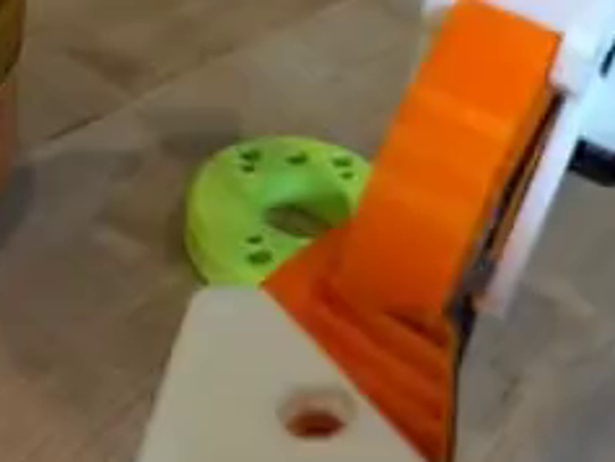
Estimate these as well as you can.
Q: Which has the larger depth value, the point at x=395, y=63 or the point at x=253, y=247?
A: The point at x=395, y=63.
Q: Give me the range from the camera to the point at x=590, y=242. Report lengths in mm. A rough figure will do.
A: Approx. 415 mm.
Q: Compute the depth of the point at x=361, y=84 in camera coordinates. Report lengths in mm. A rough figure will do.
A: Approx. 474 mm.
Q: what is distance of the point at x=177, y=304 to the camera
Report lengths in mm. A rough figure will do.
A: Approx. 352 mm.
